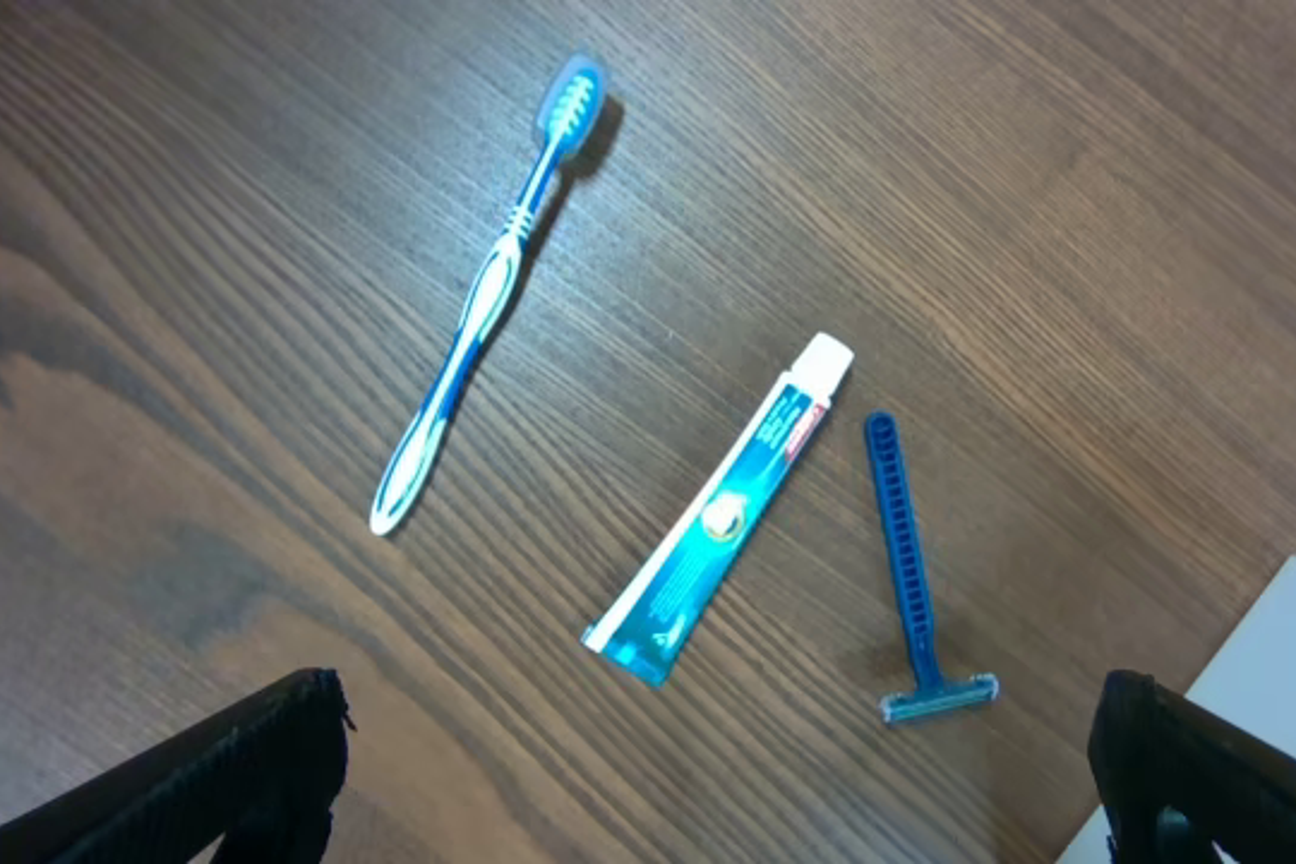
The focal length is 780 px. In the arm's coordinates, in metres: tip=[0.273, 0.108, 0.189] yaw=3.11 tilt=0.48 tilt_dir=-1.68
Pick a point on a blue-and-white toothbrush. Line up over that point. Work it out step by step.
Blue-and-white toothbrush: at (570, 106)
Spot straight below the gripper: (699, 539)
Error right in the picture ≈ -0.048 m
Error up in the picture ≈ 0.153 m
Picture right, in the arm's axes = (cos(yaw), sin(yaw)) = (cos(3.11), sin(3.11)) = (-1.000, 0.032)
Picture up, in the arm's axes = (-sin(yaw), cos(yaw)) = (-0.032, -1.000)
Move = error right · picture right + error up · picture up = -0.048 · (-1.000, 0.032) + 0.153 · (-0.032, -1.000) = (0.043, -0.155) m
Goal = tip + move = (0.273, 0.108) + (0.043, -0.155) = (0.316, -0.047) m
Length of the move = √(0.043² + (-0.155)²) = 0.161 m
Already lined up (within 0.02 m)? 0.161 ≥ 0.02, so no
